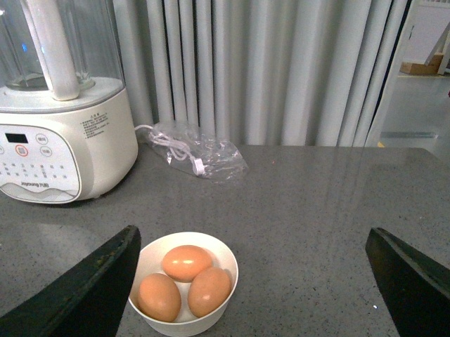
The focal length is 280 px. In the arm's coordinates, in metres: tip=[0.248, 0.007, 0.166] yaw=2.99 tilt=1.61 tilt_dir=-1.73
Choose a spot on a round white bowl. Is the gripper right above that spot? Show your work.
Round white bowl: pixel (186, 326)
Spot straight below the gripper: below the picture
Gap right in the picture ≈ -0.049 m
Gap up in the picture ≈ 0.083 m
Picture right, in the arm's axes = (cos(yaw), sin(yaw)) = (cos(2.99), sin(2.99)) = (-0.989, 0.151)
Picture up, in the arm's axes = (-sin(yaw), cos(yaw)) = (-0.151, -0.989)
Move = gap right · picture right + gap up · picture up = -0.049 · (-0.989, 0.151) + 0.083 · (-0.151, -0.989) = (0.036, -0.089) m
Goal = tip + move = (0.248, 0.007) + (0.036, -0.089) = (0.284, -0.082) m
Distance to move = √(0.036² + (-0.089)²) = 0.096 m
Lined up (within 0.02 m)? 0.096 ≥ 0.02, so no
